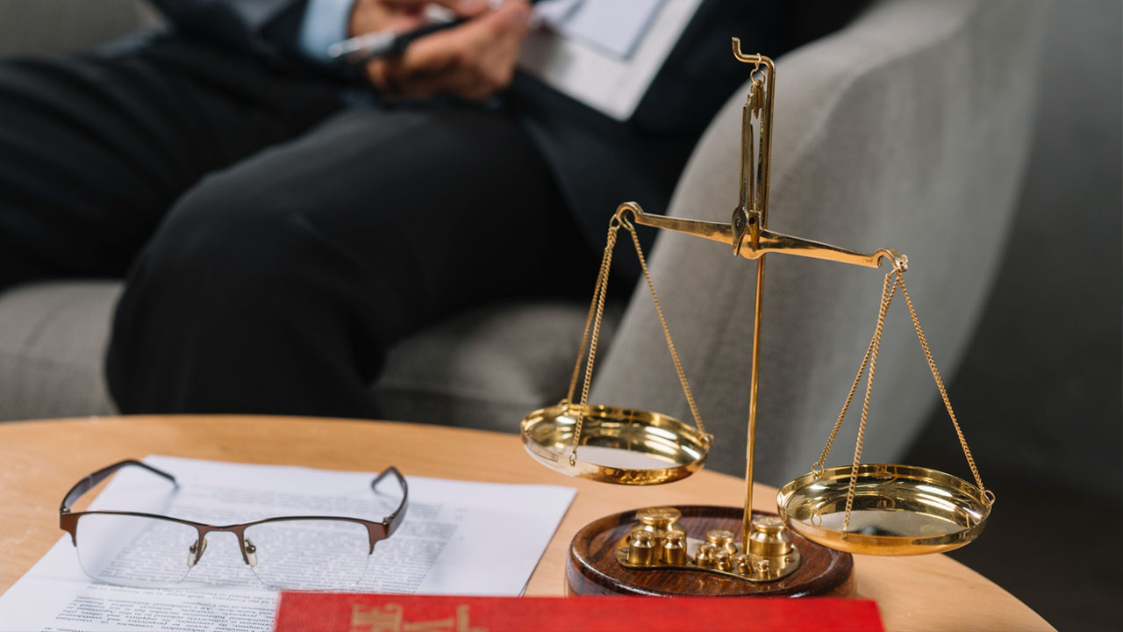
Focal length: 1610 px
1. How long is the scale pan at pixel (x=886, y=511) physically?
8.4 cm.
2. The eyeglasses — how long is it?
14.7 cm.
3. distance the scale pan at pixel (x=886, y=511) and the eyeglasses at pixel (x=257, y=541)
27.9 cm.
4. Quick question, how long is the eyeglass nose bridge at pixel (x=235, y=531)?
2.8 cm.
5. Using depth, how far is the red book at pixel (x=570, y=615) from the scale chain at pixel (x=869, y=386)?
16.2 cm.
